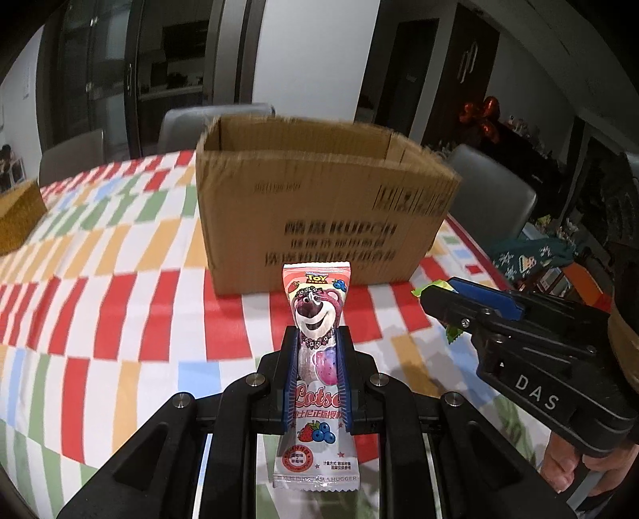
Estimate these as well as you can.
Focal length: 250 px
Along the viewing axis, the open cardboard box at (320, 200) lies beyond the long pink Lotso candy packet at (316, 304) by 2.3 inches.
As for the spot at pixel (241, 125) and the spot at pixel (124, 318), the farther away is the spot at pixel (241, 125).
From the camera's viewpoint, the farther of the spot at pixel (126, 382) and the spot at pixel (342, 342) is the spot at pixel (126, 382).
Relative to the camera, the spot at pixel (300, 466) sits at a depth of 3.0 inches.
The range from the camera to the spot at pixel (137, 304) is 8.6 inches.
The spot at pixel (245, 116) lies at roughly 9.4 inches from the camera.
